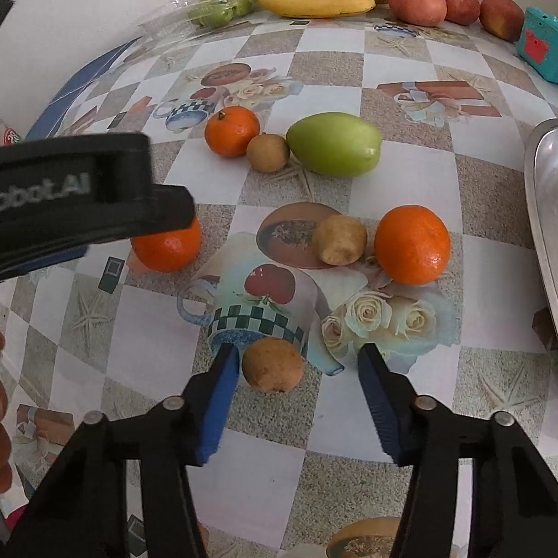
- 6 cm wide hole, the small brown fruit at <273, 367> pass or not
- Yes
- So how far away from us is the small brown fruit at <273, 367> in this picture, in cm?
- ~11.0 cm
- Need to know the nearer one: the green mango at <334, 143> or the small orange at <412, 238>.
- The small orange
